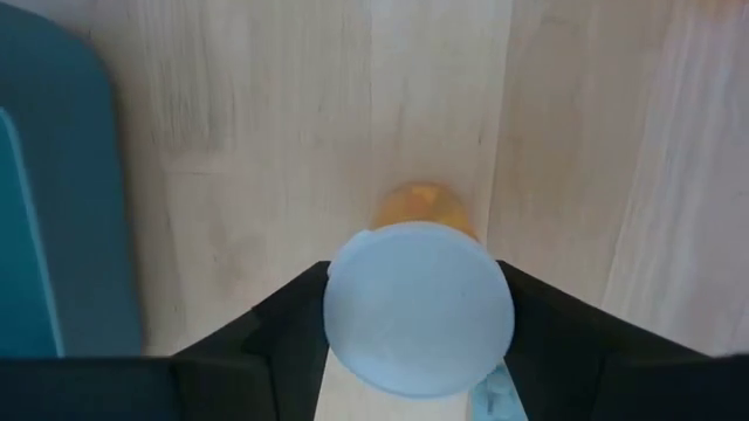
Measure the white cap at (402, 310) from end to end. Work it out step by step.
Actual size: about 4.2 cm
Edge pixels: (324, 310), (513, 310)
Apparent size = 513 - 324 = 189 px
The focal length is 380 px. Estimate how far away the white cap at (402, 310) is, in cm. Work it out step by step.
Depth = focal length * actual size / apparent size = 380 * 4.2 / 189 = 8.4 cm
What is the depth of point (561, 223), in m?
0.142
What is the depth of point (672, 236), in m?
0.136
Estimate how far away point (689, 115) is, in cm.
12.4
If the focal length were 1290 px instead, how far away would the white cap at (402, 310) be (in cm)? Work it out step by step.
Depth = focal length * actual size / apparent size = 1290 * 4.2 / 189 = 28.7 cm
